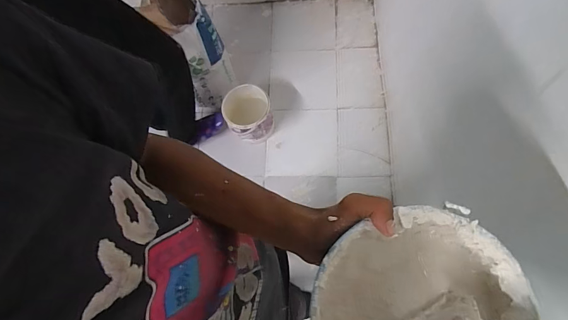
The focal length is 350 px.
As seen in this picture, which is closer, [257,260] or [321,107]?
[257,260]

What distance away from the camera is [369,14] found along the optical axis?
5.036ft

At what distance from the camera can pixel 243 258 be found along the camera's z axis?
0.42 metres

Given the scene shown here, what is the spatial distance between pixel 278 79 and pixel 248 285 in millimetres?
1212

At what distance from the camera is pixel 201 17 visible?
3.755ft

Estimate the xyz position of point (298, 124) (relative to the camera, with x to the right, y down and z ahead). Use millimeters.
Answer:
(60, -150, 1477)

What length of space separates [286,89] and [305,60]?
169 mm

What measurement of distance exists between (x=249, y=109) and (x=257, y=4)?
551 mm

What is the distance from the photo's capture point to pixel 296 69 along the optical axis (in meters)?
1.56

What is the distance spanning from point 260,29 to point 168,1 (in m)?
0.50

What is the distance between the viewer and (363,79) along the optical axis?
1522 millimetres

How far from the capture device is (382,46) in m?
1.52

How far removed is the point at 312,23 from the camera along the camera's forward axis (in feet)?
5.12

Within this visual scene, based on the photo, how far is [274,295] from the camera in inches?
20.23

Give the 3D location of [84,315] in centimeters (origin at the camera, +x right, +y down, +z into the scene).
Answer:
(-11.5, 9.0, 20.2)

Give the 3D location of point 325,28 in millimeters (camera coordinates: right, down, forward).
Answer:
(184, -586, 1562)

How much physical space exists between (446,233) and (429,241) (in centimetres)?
1.9

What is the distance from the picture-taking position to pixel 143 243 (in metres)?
0.26

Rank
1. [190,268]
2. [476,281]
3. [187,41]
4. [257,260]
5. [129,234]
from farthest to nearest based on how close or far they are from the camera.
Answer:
[187,41] > [257,260] > [476,281] > [190,268] > [129,234]

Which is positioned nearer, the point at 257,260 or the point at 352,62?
the point at 257,260

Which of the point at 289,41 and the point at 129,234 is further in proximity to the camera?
the point at 289,41

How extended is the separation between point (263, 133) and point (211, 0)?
0.71m

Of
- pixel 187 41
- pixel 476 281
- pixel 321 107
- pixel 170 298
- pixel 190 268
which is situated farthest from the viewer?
pixel 321 107
